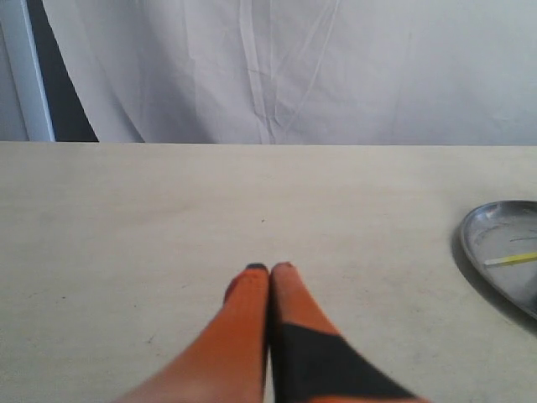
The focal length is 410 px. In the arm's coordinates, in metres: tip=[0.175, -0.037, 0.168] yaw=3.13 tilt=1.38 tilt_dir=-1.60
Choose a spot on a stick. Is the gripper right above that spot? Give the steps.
Stick: pixel (519, 259)
Where the gripper would land: below the picture
Offset right in the picture: about 0.285 m
Offset up in the picture: about 0.255 m
Picture right, in the arm's axes = (cos(yaw), sin(yaw)) = (cos(3.13), sin(3.13)) = (-1.000, 0.012)
Picture up, in the arm's axes = (-sin(yaw), cos(yaw)) = (-0.012, -1.000)
Move = offset right * picture right + offset up * picture up = 0.285 * (-1.000, 0.012) + 0.255 * (-0.012, -1.000) = (-0.288, -0.252) m
New position = tip + move = (0.175, -0.037) + (-0.288, -0.252) = (-0.113, -0.289) m
Length of the move = sqrt((-0.288)^2 + (-0.252)^2) = 0.383 m
Lined up (within 0.02 m)? 0.383 >= 0.02, so no
